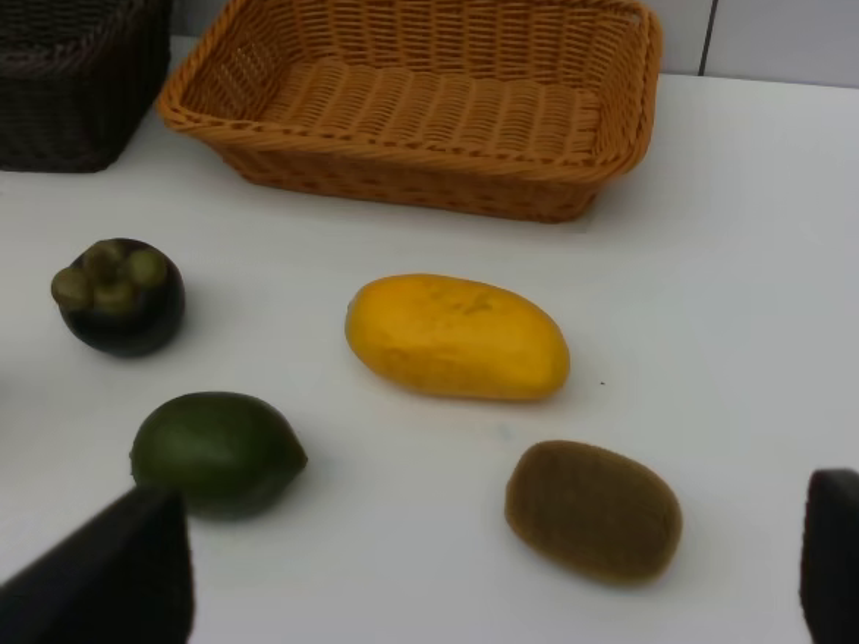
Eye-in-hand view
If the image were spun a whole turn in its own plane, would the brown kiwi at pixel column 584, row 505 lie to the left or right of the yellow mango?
right

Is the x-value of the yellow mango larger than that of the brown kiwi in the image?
no

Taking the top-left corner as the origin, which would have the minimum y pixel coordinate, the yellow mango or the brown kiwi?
the yellow mango

